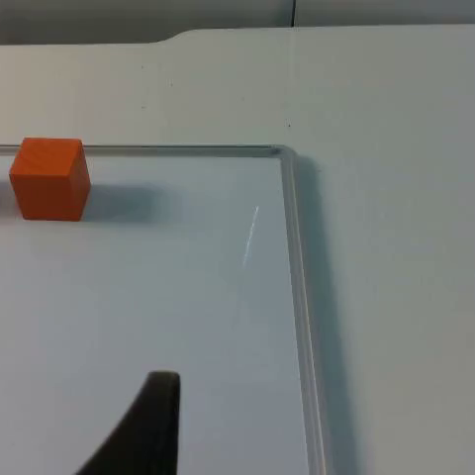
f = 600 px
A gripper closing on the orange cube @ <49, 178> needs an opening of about 2.8 inches.
